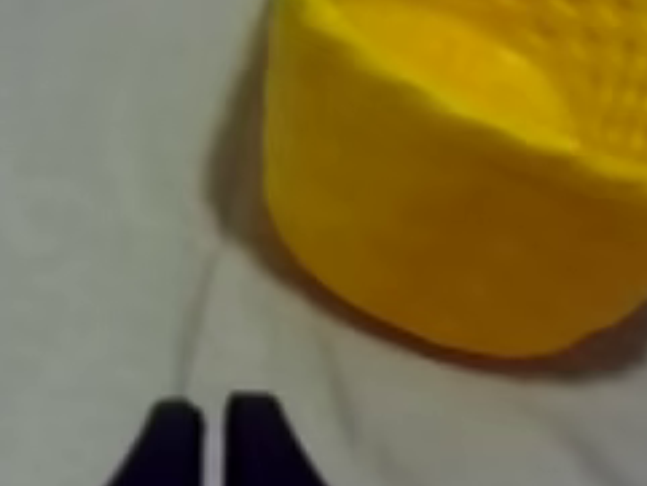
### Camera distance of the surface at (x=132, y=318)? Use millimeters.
Its depth is about 323 millimeters.

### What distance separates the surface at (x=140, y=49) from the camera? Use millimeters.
Estimated at 405 millimeters.

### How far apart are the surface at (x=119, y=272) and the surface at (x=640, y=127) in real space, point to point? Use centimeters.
roughly 22.6 centimeters

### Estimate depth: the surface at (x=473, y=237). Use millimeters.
It's 303 millimeters away.

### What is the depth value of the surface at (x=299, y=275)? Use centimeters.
Around 35.7 centimeters.

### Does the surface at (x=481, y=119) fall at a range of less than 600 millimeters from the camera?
yes

